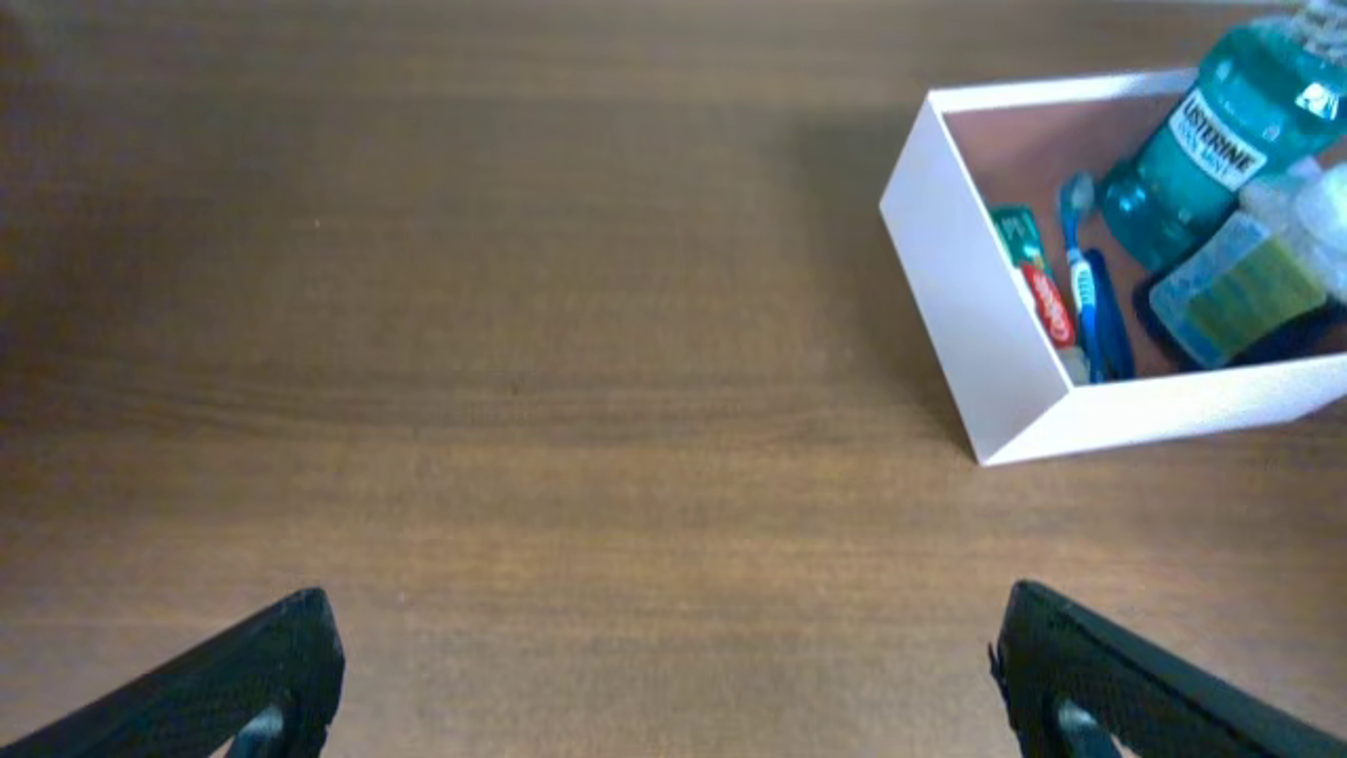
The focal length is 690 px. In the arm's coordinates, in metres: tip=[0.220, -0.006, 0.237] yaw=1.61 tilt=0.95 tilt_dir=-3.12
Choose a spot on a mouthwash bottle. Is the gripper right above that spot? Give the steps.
Mouthwash bottle: pixel (1259, 116)
Spot straight below the gripper: (656, 711)
Error right in the picture ≈ 0.306 m
Error up in the picture ≈ 0.271 m
Picture right, in the arm's axes = (cos(yaw), sin(yaw)) = (cos(1.61), sin(1.61)) = (-0.039, 0.999)
Picture up, in the arm's axes = (-sin(yaw), cos(yaw)) = (-0.999, -0.039)
Move = error right · picture right + error up · picture up = 0.306 · (-0.039, 0.999) + 0.271 · (-0.999, -0.039) = (-0.283, 0.295) m
Goal = tip + move = (0.220, -0.006) + (-0.283, 0.295) = (-0.063, 0.289) m
Length of the move = √((-0.283)² + 0.295²) = 0.409 m
Lined up (within 0.02 m)? 0.409 ≥ 0.02, so no
